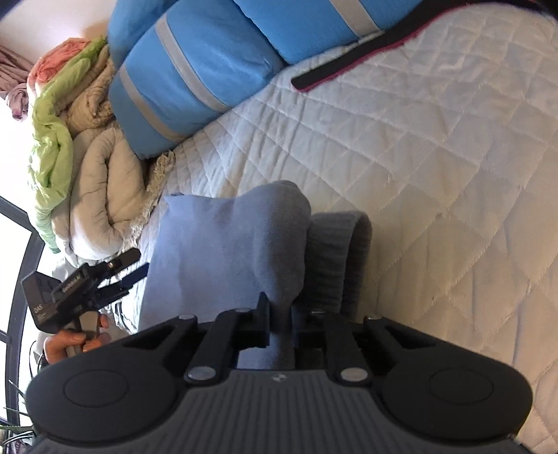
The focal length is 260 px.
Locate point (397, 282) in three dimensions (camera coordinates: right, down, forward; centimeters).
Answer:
(8.4, 3.3, 16.5)

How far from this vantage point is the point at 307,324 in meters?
0.087

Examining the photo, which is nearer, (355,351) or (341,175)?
(355,351)

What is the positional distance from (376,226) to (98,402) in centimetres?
20.3

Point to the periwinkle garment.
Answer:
[223,244]

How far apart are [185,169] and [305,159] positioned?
16.64 inches

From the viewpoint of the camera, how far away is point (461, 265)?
0.445 feet

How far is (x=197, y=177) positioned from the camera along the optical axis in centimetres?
52.7

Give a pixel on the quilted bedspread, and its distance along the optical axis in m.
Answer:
(436, 158), 0.178 m

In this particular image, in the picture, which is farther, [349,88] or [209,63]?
[209,63]

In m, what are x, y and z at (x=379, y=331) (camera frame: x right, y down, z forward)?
(0.032, 0.030, 0.072)

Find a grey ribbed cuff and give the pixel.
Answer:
(334,251)

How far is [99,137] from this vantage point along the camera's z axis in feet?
2.184

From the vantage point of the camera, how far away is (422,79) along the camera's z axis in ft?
0.718

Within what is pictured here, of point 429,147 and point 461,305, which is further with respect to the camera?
point 429,147

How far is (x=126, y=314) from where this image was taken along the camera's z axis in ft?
1.748

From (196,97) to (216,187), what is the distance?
1.027 ft

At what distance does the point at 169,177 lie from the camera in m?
0.681

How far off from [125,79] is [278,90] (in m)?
0.502

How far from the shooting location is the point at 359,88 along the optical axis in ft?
0.962
